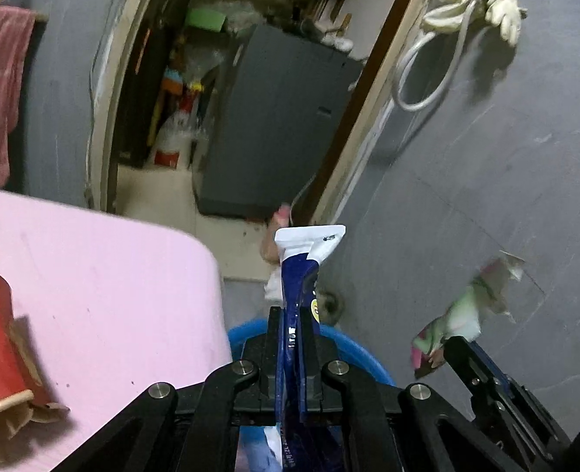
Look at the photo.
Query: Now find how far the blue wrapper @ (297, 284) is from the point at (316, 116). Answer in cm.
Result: 105.2
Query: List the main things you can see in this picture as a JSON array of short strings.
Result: ["dark gripper", "blue and white wrapper", "round blue container", "pale pink table", "red object on the table", "crumpled wrapper with green and red parts", "pale gloves", "white hose or cable loop", "doorway", "tall dark grey object", "grey wall", "pink cloth"]
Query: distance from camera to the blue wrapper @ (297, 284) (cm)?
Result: 12.7
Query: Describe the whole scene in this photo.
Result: A dark gripper holds a crumpled blue and white wrapper above a round blue container beside a pale pink table. Behind it are a grey wall and an open doorway leading to a cluttered area with a tall dark grey object. Another crumpled wrapper is on the right, and something red sits on the table at the left.
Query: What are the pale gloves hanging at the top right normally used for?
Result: They are worn to protect the hands while working.
